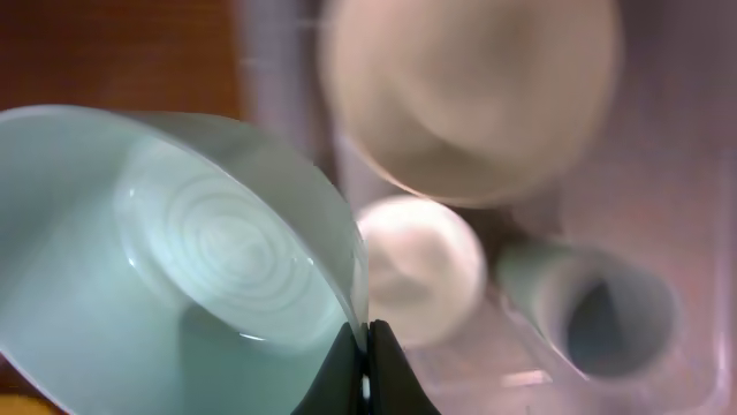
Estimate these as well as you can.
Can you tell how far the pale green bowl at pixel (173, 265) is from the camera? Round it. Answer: 14 cm
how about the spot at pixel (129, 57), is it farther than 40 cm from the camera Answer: nope
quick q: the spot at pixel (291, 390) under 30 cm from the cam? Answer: yep
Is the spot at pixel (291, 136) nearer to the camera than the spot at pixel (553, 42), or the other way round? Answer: the spot at pixel (553, 42)
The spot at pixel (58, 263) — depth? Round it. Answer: 12 cm
